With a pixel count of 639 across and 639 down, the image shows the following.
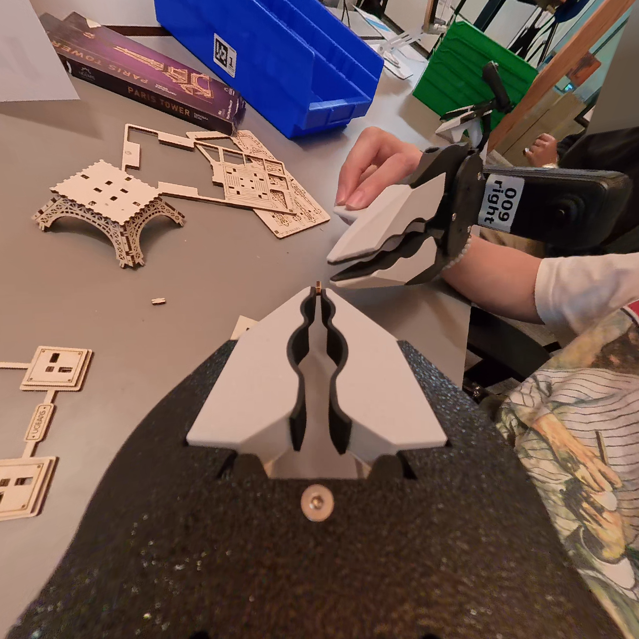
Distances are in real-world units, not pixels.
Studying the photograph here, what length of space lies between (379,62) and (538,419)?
1.816ft

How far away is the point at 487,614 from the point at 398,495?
0.058 ft

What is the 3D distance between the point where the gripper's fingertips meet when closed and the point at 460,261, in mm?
267

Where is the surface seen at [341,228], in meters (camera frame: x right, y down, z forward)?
(0.028, -0.114, 0.338)

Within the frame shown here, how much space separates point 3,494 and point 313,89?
646 millimetres

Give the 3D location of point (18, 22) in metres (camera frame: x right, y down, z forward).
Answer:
(-0.210, -0.207, 0.187)

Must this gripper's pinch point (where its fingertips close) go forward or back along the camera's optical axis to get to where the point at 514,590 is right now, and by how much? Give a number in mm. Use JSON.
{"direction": "back", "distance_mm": 112}

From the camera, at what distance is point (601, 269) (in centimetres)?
31.0

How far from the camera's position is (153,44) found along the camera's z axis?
1.182 ft

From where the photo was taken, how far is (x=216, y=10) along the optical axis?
33.3 cm

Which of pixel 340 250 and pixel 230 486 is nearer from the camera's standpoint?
pixel 230 486

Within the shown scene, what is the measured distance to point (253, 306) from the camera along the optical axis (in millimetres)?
231

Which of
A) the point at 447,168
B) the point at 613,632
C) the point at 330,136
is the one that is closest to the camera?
the point at 613,632

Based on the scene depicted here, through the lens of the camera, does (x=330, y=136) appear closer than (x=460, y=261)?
No

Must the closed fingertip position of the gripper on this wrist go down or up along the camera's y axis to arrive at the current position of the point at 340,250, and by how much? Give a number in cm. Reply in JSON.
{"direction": "up", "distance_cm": 2.3}

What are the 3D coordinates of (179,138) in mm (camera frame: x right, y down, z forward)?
(-149, -193, 285)

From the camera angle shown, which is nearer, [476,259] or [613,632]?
[613,632]

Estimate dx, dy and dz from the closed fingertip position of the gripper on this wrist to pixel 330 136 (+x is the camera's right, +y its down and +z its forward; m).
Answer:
(0.019, -0.295, 0.301)

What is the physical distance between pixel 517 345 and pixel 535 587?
48.2cm

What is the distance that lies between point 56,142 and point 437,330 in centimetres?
40.9

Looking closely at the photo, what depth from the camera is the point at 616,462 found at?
0.719 feet

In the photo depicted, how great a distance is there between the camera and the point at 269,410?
71 mm

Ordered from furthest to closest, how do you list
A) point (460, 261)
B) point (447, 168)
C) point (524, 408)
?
point (460, 261)
point (524, 408)
point (447, 168)

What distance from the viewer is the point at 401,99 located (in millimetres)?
765

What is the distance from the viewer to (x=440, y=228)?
202 mm

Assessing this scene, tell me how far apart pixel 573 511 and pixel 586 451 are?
0.05 metres

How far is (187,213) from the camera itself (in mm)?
250
